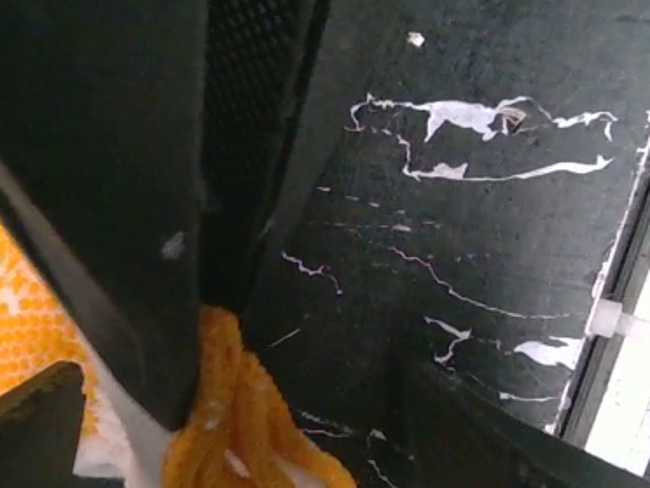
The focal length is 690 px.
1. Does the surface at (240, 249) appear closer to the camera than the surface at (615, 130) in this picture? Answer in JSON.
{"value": true}
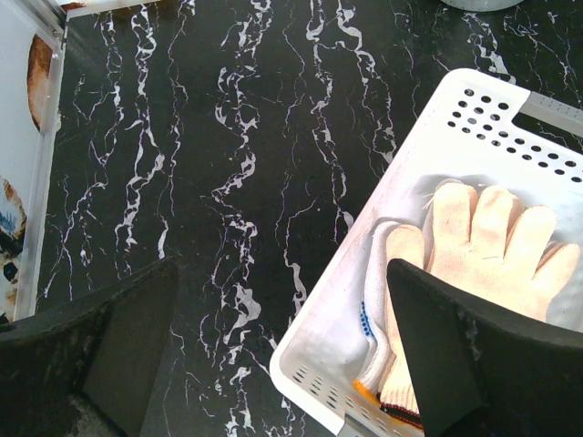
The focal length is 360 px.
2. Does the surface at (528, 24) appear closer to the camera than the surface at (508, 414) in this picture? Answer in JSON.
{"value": false}
